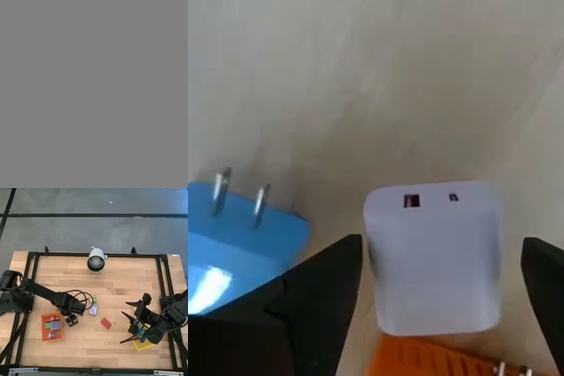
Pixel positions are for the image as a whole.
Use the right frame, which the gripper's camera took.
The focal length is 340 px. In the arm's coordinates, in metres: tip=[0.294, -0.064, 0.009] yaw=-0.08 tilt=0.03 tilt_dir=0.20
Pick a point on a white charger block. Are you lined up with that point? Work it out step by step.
White charger block: at (433, 256)
Spot straight below the gripper: (440, 250)
Gap right in the picture: about -0.003 m
Gap up in the picture: about 0.005 m
Picture right, in the arm's axes = (cos(yaw), sin(yaw)) = (cos(-0.08), sin(-0.08)) = (0.997, -0.080)
Picture up, in the arm's axes = (-sin(yaw), cos(yaw)) = (0.080, 0.997)
Move = gap right * picture right + gap up * picture up = -0.003 * (0.997, -0.080) + 0.005 * (0.080, 0.997) = (-0.003, 0.005) m
Goal = tip + move = (0.294, -0.064) + (-0.003, 0.005) = (0.291, -0.059) m
Distance to move = sqrt((-0.003)^2 + 0.005^2) = 0.006 m
Lined up (within 0.02 m)? 0.006 < 0.02, so yes
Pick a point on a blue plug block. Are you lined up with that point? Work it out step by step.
Blue plug block: at (213, 251)
Spot straight below the gripper: (440, 250)
Gap right in the picture: about -0.067 m
Gap up in the picture: about 0.007 m
Picture right, in the arm's axes = (cos(yaw), sin(yaw)) = (cos(-0.08), sin(-0.08)) = (0.997, -0.080)
Picture up, in the arm's axes = (-sin(yaw), cos(yaw)) = (0.080, 0.997)
Move = gap right * picture right + gap up * picture up = -0.067 * (0.997, -0.080) + 0.007 * (0.080, 0.997) = (-0.066, 0.012) m
Goal = tip + move = (0.294, -0.064) + (-0.066, 0.012) = (0.228, -0.052) m
Distance to move = sqrt((-0.066)^2 + 0.012^2) = 0.067 m
Lined up (within 0.02 m)? 0.067 >= 0.02, so no
